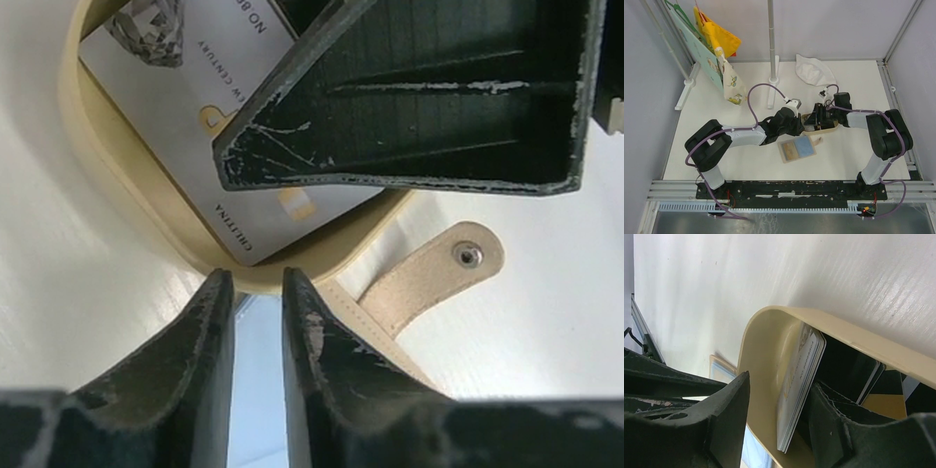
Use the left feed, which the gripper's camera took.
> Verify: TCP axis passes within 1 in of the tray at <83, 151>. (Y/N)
N
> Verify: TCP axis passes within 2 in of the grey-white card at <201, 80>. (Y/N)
Y
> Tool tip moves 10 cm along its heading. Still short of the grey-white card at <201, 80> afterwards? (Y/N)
N
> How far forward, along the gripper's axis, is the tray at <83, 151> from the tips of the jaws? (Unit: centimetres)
4.6 cm
